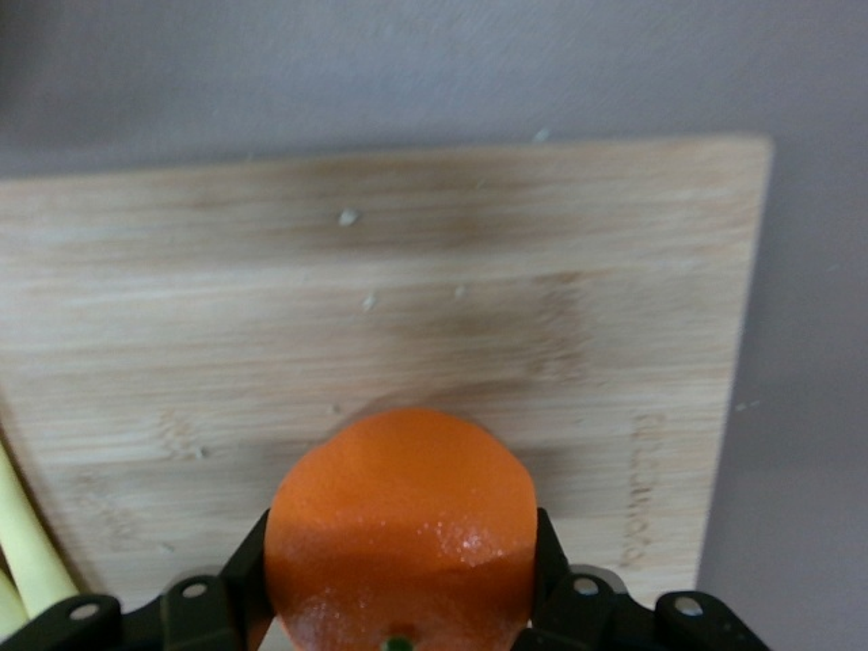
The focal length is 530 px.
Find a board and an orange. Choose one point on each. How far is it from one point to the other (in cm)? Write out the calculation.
Board: at (200, 319), depth ≈ 15.3 cm
Orange: at (402, 528), depth ≈ 12.1 cm
Gap in the image plane ≈ 7.9 cm
Depth gap = 15.3 - 12.1 = 3.2 cm
Distance = √(gap in the image plane² + depth gap²) = √(7.9² + 3.2²) = 8.5 cm
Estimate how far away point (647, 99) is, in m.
0.146
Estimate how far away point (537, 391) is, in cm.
16.5
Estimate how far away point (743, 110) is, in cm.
14.8
